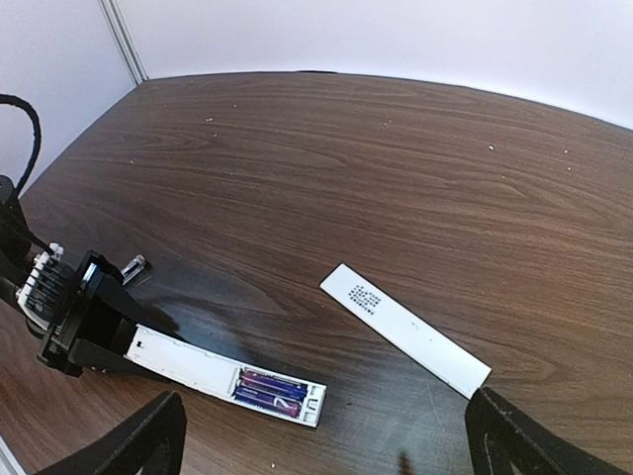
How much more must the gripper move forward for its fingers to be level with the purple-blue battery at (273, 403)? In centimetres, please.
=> Around 8 cm
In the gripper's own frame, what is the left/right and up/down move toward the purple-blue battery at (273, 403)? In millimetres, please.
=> Left by 34 mm, then down by 95 mm
